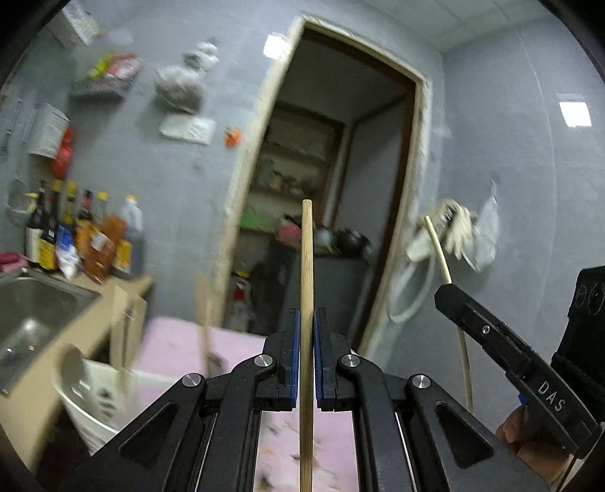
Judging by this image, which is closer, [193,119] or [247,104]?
[193,119]

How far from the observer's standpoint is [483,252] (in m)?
0.617

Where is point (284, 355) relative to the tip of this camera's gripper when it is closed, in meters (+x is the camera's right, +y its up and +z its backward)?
(-0.008, -0.005, 0.044)

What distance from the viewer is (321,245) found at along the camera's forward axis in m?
1.435

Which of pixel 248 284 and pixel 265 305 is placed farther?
pixel 248 284

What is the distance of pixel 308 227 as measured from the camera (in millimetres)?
161

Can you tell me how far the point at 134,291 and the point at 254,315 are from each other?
127.3cm

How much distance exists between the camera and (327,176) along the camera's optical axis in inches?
80.75

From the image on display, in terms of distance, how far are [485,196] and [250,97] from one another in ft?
3.076

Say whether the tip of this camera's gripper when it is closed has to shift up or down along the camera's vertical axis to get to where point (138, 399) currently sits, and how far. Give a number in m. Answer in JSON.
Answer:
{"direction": "down", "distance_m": 0.160}

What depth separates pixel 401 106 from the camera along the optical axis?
1.262 meters

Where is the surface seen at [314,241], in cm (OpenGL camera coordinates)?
(7.0, 9.1, -152.6)

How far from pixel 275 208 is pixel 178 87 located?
5.233 feet

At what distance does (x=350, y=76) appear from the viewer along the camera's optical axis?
146.7 centimetres

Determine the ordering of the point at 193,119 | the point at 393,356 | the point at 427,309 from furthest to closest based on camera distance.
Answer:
the point at 393,356
the point at 427,309
the point at 193,119

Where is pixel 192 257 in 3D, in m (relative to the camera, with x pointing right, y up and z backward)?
(-0.364, -0.006, -0.698)

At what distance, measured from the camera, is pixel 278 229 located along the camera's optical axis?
6.384 ft

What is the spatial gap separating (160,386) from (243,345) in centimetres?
20.5

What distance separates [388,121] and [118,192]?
1.661 meters

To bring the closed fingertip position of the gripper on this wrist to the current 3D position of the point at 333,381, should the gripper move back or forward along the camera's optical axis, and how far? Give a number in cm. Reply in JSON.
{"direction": "back", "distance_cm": 5.8}

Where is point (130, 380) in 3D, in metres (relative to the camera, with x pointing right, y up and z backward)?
(-0.256, -0.184, -0.233)

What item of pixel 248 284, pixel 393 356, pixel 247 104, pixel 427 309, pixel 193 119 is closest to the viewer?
pixel 193 119

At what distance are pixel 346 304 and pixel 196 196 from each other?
1.042 m

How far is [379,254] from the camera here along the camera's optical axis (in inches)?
42.57

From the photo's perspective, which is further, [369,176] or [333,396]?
[369,176]

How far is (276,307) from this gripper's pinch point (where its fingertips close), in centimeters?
125.2

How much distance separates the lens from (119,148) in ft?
1.749
